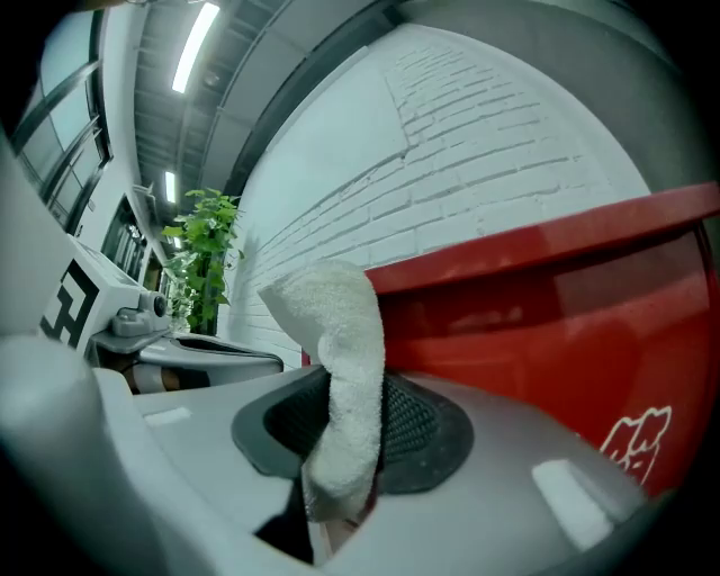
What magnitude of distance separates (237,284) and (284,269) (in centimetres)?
94.1

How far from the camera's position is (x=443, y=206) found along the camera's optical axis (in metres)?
0.32

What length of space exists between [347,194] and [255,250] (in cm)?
90.6

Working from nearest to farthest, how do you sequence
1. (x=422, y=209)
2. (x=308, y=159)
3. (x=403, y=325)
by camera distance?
(x=403, y=325), (x=422, y=209), (x=308, y=159)

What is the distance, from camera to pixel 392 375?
84 millimetres

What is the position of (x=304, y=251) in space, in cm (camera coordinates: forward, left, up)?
(64.7, 21.5, 11.5)

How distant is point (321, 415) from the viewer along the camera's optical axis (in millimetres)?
76

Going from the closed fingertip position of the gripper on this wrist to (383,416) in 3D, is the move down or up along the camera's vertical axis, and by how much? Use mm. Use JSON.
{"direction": "down", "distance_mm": 21}

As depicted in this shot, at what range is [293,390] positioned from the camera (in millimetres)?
62

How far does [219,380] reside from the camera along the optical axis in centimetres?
8.1

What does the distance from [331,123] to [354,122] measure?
0.28 meters

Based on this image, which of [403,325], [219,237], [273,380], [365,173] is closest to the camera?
[273,380]

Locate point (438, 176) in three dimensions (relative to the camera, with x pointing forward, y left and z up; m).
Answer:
(0.337, -0.184, 0.242)

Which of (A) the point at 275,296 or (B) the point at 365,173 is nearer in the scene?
(A) the point at 275,296

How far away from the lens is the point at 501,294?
0.225ft

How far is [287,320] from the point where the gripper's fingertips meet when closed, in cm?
4.9

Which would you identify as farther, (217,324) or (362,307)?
(217,324)

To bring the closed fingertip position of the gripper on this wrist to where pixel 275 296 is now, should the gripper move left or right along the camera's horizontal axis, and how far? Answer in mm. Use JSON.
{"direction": "left", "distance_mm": 49}

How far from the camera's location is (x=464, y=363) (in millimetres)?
75

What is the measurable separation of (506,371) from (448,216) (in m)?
0.33

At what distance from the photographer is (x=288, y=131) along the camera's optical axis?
145.7 cm

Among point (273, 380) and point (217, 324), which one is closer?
point (273, 380)

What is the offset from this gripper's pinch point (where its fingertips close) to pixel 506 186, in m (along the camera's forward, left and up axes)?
(0.132, -0.291, 0.234)

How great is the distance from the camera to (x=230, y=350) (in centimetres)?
12.1

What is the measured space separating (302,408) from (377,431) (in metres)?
0.04

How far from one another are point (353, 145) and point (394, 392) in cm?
76.7

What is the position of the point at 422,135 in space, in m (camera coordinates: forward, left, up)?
(0.376, -0.179, 0.409)
